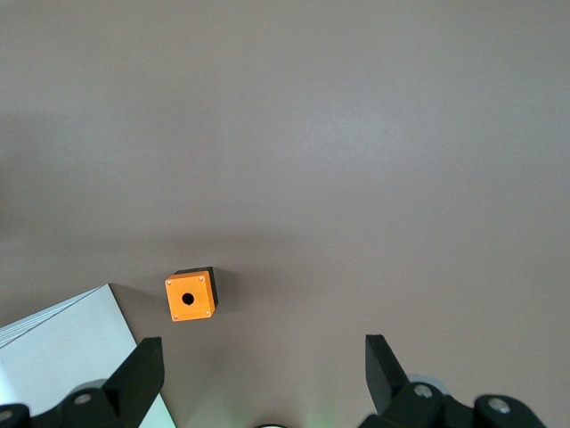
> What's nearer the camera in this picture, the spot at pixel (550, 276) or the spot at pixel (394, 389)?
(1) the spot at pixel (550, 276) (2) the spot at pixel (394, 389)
2
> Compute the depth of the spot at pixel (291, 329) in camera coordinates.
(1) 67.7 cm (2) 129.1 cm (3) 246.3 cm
1
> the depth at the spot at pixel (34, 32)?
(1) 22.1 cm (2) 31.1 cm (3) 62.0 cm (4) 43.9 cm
3
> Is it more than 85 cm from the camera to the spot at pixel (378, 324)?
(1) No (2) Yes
1
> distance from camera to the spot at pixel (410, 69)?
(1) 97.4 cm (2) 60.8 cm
2
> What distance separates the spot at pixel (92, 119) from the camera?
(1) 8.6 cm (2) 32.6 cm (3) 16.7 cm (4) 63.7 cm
4
